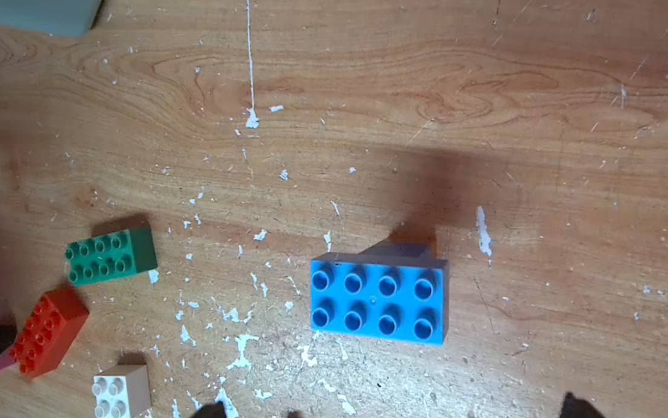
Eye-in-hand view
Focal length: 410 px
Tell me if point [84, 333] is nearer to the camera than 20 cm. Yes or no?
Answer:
no
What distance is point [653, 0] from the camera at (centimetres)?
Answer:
About 18.8 cm from the camera.
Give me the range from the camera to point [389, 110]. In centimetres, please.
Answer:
About 25.4 cm.
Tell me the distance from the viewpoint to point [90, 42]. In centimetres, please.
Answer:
Depth: 35.6 cm.
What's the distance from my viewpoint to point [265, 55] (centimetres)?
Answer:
Roughly 28.9 cm from the viewpoint.
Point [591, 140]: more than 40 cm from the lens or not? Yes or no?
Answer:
no
